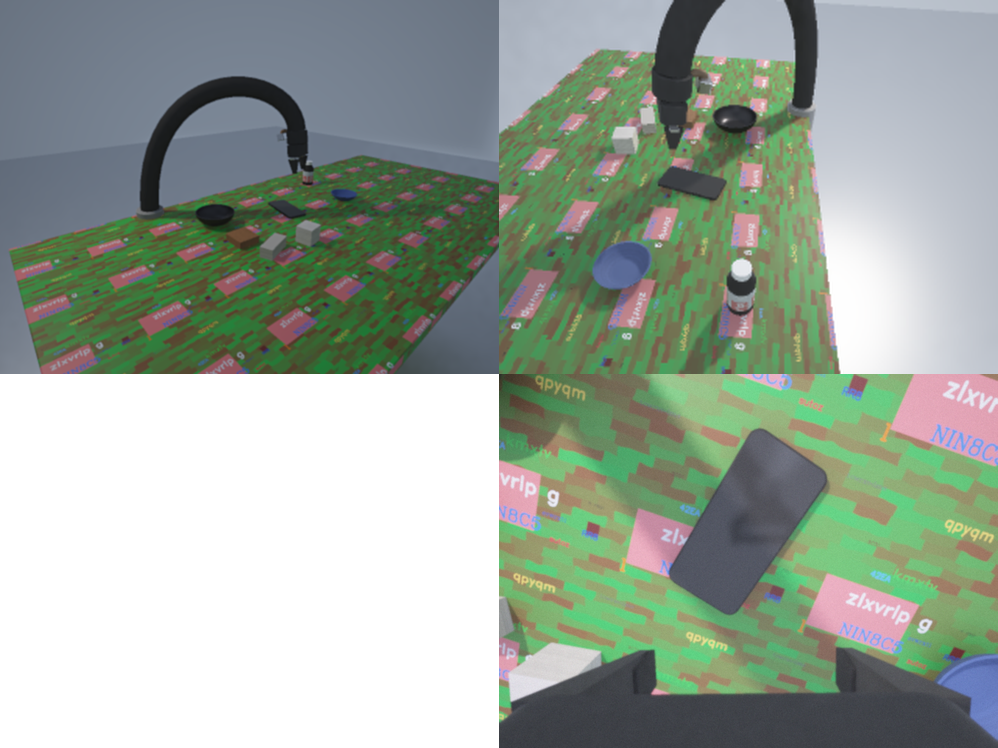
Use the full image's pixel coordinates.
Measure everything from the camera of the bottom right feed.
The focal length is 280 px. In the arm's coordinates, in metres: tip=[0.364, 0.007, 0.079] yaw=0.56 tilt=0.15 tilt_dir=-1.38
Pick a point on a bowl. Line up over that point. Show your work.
Bowl: at (976, 687)
Going straight down, the gripper lands at: (758, 569)
Error right in the image ≈ 0.200 m
Error up in the image ≈ -0.115 m
Image right, in the arm's axes = (cos(yaw), sin(yaw)) = (cos(0.56), sin(0.56)) = (0.847, 0.531)
Image up, in the arm's axes = (-sin(yaw), cos(yaw)) = (-0.531, 0.847)
Move = error right × image right + error up × image up = 0.200 × (0.847, 0.531) + (-0.115) × (-0.531, 0.847) = (0.230, 0.009) m
New position = tip + move = (0.364, 0.007) + (0.230, 0.009) = (0.594, 0.016) m
Length of the move = √(0.230² + 0.009²) = 0.230 m
Lined up to begin with (within 0.02 m)? 0.230 ≥ 0.02, so no
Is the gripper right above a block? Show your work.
Block: at (550, 668)
Going straight down, the gripper lands at: (758, 569)
Error right in the image ≈ -0.187 m
Error up in the image ≈ -0.083 m
Image right, in the arm's axes = (cos(yaw), sin(yaw)) = (cos(0.56), sin(0.56)) = (0.847, 0.531)
Image up, in the arm's axes = (-sin(yaw), cos(yaw)) = (-0.531, 0.847)
Move = error right × image right + error up × image up = -0.187 × (0.847, 0.531) + (-0.083) × (-0.531, 0.847) = (-0.114, -0.170) m
New position = tip + move = (0.364, 0.007) + (-0.114, -0.170) = (0.250, -0.163) m
Length of the move = √((-0.114)² + (-0.170)²) = 0.205 m
Lined up (within 0.02 m)? 0.205 ≥ 0.02, so no
